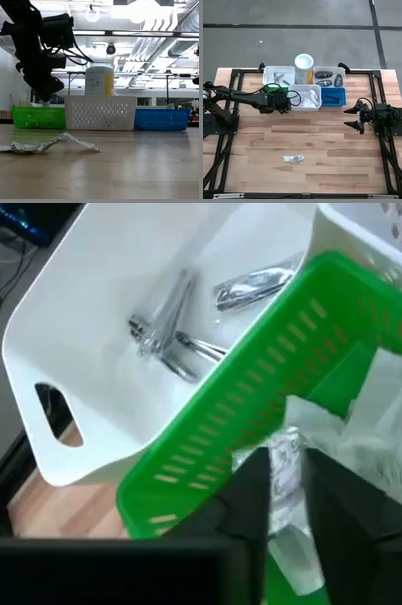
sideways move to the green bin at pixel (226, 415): Left 2.3 centimeters
